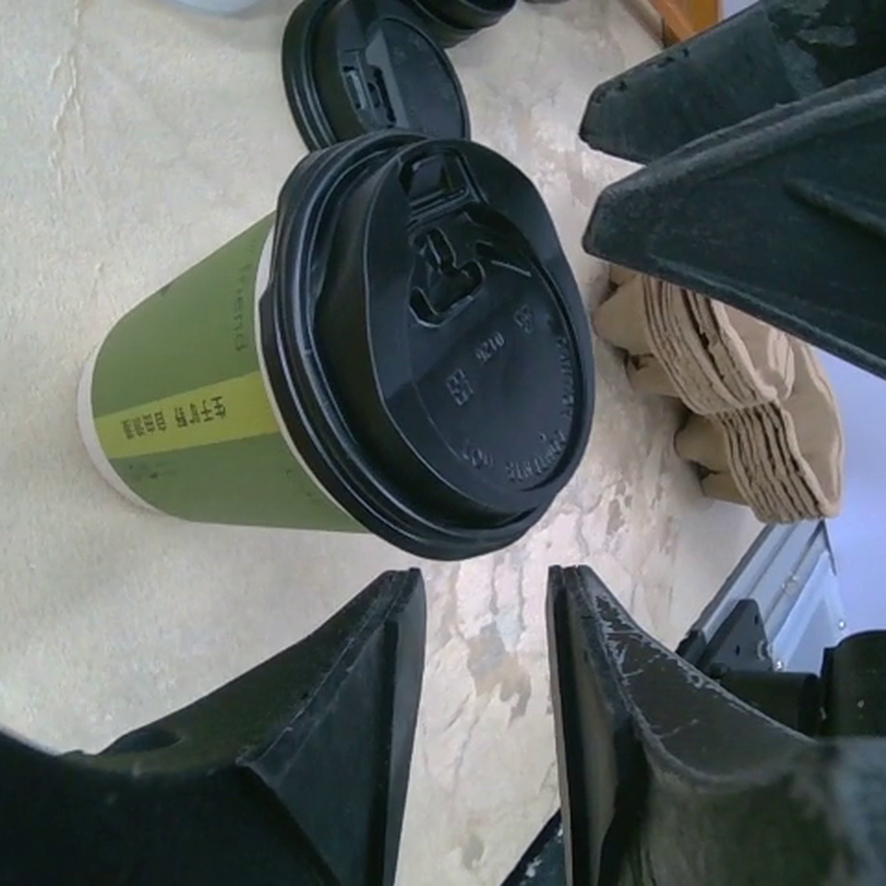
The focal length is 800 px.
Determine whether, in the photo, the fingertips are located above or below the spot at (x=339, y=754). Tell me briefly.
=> The fingertips appear above the spot at (x=339, y=754) in the photo.
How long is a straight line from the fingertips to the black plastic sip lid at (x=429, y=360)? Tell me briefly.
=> The distance from the fingertips to the black plastic sip lid at (x=429, y=360) is 1.7in.
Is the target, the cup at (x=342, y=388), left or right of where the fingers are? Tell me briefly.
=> To bring the tool in line with the cup at (x=342, y=388), nudge it left.
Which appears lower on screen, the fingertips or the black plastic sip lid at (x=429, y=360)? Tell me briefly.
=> The fingertips are lower in the camera image.
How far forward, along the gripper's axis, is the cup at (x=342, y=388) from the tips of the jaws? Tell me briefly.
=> The axial distance from the jaws to the cup at (x=342, y=388) is 0.8in.
